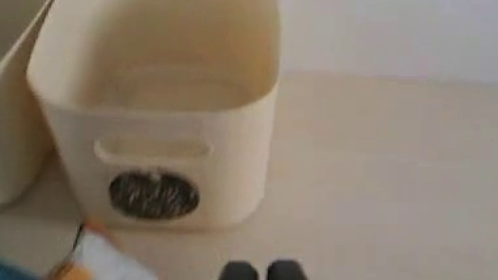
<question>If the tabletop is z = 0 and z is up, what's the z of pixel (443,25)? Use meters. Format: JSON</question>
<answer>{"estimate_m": 0.076}</answer>
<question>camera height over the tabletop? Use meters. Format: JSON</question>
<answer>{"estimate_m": 0.414}</answer>
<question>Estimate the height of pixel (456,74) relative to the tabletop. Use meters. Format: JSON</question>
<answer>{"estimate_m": 0.016}</answer>
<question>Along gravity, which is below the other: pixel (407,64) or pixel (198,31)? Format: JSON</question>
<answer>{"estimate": "pixel (407,64)"}</answer>
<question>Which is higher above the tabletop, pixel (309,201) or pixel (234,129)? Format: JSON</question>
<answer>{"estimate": "pixel (234,129)"}</answer>
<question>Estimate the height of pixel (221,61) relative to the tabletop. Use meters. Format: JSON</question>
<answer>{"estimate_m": 0.022}</answer>
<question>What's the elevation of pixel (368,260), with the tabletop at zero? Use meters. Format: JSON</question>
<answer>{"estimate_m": 0.000}</answer>
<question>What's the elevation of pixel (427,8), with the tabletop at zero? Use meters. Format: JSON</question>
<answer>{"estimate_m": 0.093}</answer>
